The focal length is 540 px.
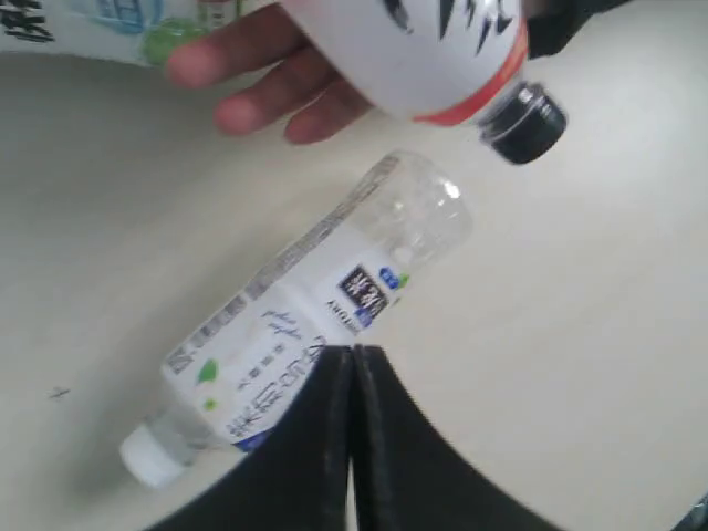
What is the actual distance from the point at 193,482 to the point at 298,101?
214 millimetres

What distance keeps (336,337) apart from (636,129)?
274 mm

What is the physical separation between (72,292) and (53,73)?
0.374ft

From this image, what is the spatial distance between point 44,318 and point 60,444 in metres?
0.065

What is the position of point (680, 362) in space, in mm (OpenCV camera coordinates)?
(236, 87, 395)

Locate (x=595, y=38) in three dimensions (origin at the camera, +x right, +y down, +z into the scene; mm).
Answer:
(169, -141, 382)

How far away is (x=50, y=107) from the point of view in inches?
11.20

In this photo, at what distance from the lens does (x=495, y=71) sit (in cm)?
17.2

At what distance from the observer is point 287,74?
22.4 cm

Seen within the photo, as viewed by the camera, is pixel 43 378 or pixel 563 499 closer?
pixel 43 378

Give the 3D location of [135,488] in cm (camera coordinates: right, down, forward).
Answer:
(-11.5, 13.1, 29.3)

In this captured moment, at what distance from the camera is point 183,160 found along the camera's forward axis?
30.3 centimetres

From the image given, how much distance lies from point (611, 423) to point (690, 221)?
15.6 centimetres

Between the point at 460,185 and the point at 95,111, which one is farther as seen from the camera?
the point at 460,185

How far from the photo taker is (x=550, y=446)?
363 millimetres

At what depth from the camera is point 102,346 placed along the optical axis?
0.949 ft

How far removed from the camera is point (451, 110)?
17.9cm

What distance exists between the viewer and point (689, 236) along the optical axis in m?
0.399

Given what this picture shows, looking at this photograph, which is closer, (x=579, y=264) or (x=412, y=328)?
(x=412, y=328)

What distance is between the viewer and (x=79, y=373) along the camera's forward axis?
0.286 metres

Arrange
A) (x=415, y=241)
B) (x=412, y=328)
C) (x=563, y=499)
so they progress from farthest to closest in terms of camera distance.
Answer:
(x=563, y=499) > (x=412, y=328) > (x=415, y=241)

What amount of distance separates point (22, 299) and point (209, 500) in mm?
263

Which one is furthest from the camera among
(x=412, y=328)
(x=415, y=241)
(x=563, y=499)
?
(x=563, y=499)
